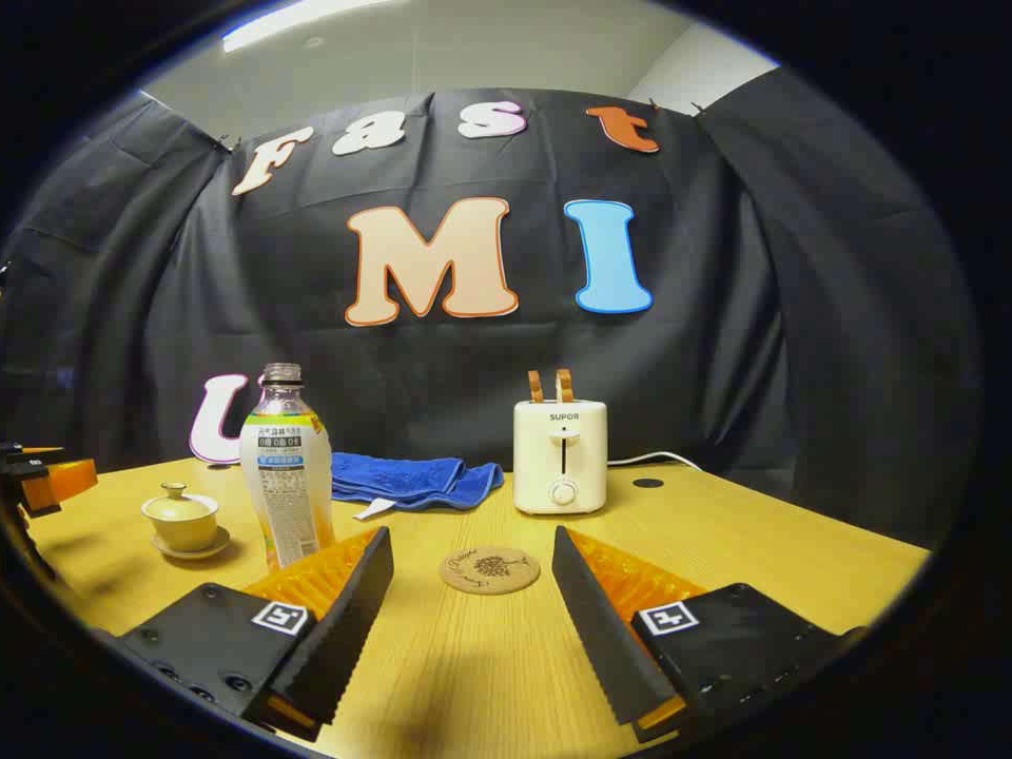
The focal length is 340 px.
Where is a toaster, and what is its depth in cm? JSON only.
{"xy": [560, 455], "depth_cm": 42.9}
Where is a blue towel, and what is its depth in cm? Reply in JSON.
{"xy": [410, 479], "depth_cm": 57.1}
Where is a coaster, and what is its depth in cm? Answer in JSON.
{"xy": [490, 569], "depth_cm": 29.6}
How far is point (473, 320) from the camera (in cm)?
75.6
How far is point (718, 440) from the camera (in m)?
0.65
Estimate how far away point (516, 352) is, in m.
0.75
